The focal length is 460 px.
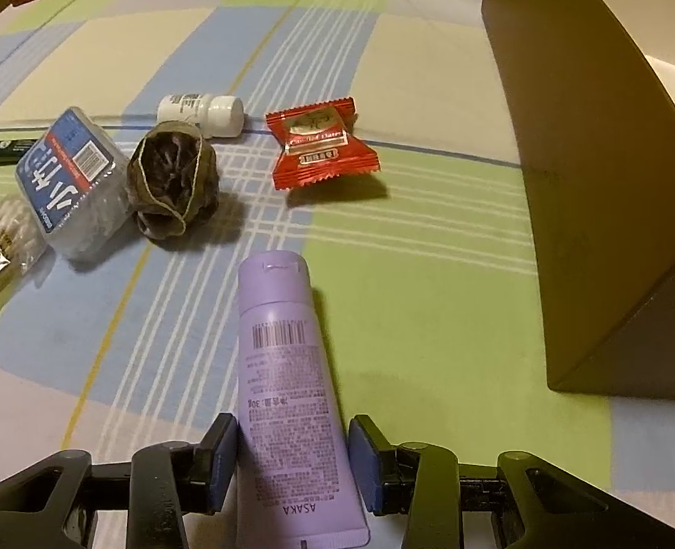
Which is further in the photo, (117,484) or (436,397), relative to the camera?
(436,397)

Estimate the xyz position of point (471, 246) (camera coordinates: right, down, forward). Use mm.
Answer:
(65, -14, 221)

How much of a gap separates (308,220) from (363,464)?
0.139 m

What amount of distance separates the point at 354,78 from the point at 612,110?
198mm

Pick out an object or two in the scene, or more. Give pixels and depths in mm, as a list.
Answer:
- red candy packet [318, 142]: 227 mm

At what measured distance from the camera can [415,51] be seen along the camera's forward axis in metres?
0.321

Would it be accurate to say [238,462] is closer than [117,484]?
No

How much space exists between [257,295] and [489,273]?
11.3cm

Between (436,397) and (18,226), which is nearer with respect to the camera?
(436,397)

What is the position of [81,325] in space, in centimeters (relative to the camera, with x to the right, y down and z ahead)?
(-11.9, 2.2, 19.4)

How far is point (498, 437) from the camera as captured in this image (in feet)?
0.551

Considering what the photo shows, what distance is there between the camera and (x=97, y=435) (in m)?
0.164

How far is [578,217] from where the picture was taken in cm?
16.6

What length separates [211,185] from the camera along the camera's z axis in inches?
7.85

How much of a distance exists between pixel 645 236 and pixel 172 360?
180 millimetres

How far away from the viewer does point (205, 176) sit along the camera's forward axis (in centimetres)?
19.7

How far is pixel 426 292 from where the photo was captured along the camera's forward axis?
206 millimetres

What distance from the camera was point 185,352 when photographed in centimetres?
18.8
